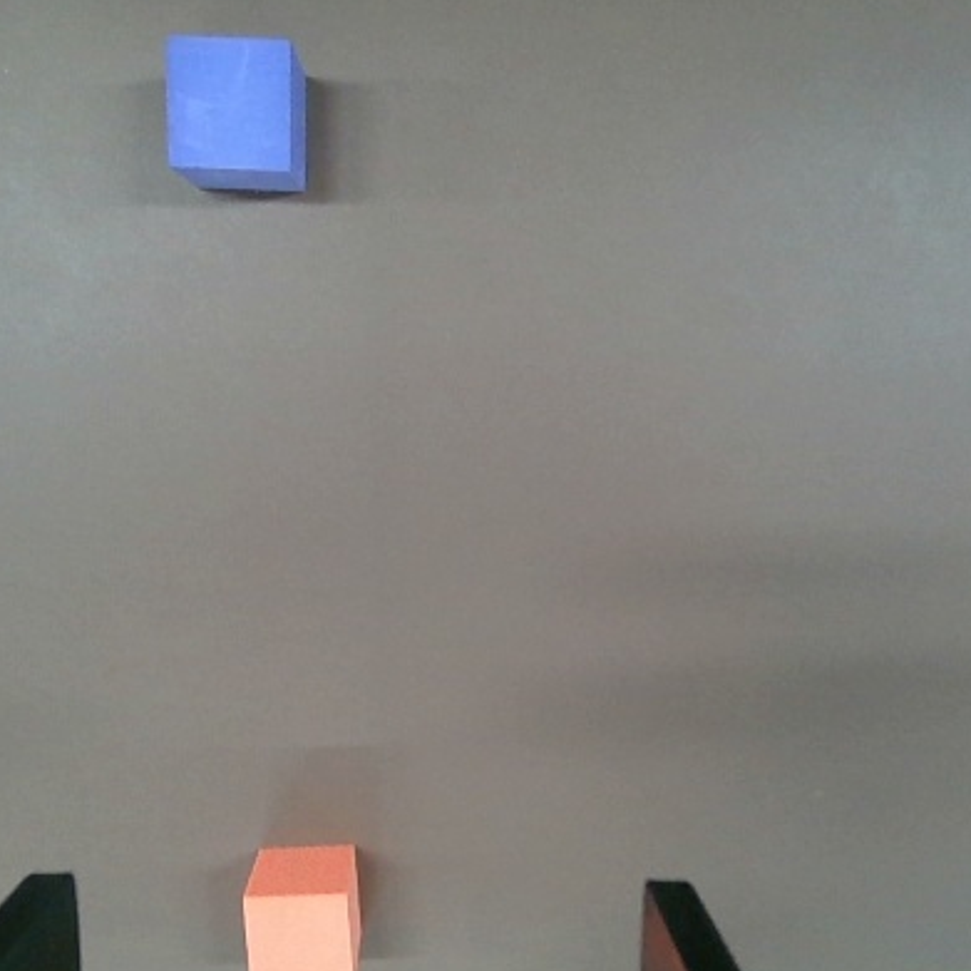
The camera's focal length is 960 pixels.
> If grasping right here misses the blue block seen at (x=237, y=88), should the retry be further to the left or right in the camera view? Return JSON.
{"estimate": "left"}
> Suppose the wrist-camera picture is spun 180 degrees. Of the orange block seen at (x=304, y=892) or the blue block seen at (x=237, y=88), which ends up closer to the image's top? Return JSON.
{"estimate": "the orange block"}
